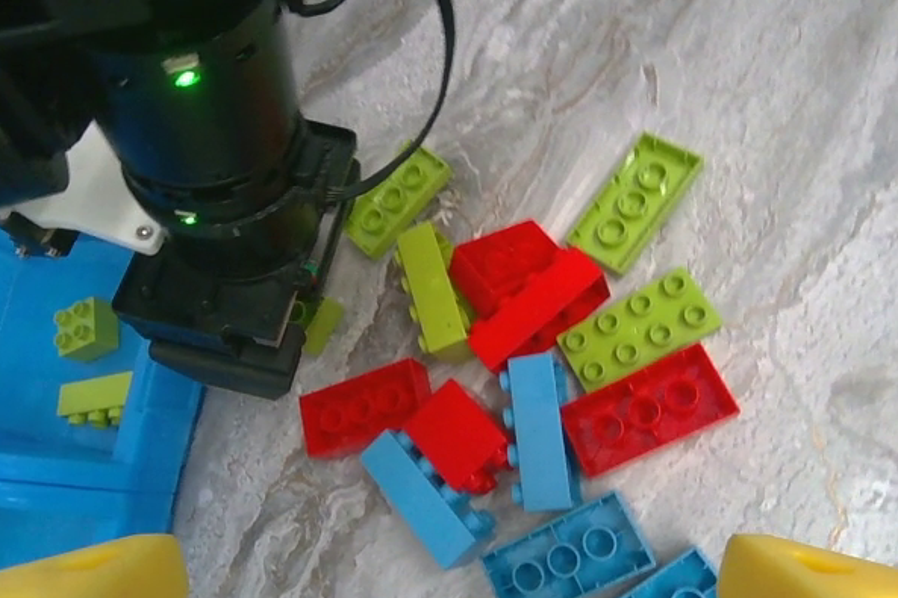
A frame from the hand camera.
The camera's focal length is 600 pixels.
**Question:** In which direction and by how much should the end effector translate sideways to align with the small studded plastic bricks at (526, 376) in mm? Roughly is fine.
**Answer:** right 32

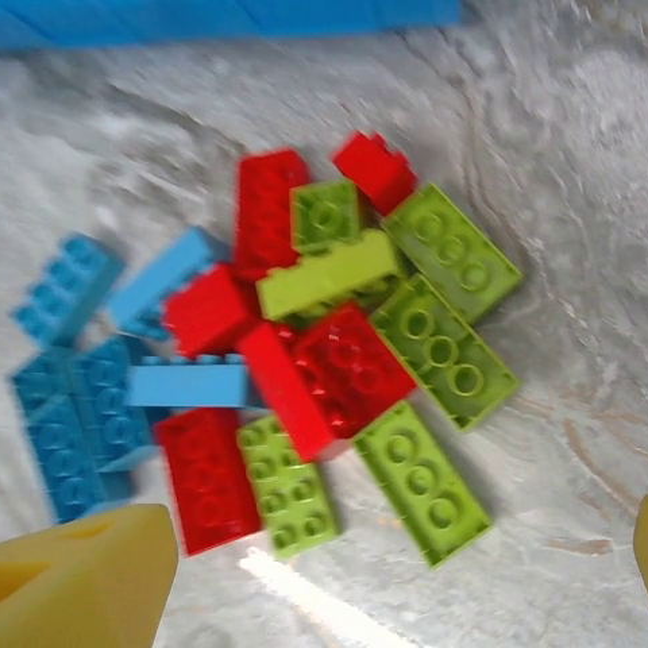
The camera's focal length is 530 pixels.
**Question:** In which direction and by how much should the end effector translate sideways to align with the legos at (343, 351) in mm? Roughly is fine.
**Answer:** left 25

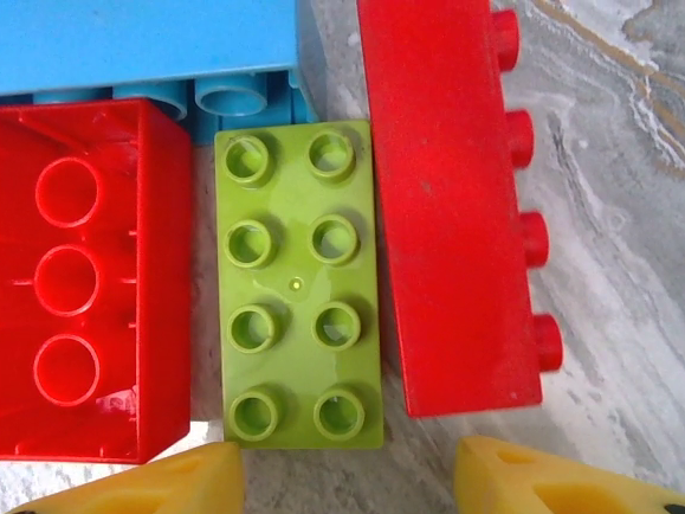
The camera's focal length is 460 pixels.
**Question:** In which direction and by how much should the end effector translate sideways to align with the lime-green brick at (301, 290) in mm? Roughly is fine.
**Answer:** left 9

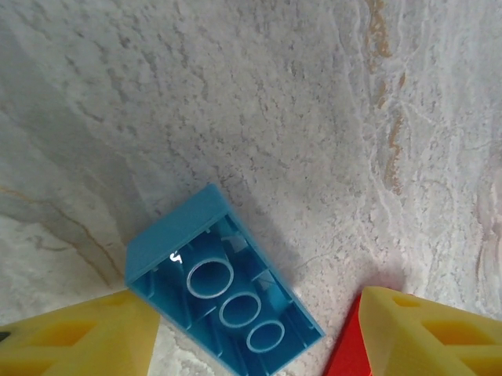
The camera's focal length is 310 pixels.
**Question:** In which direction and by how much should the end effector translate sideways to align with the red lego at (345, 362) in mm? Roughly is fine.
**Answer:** right 41

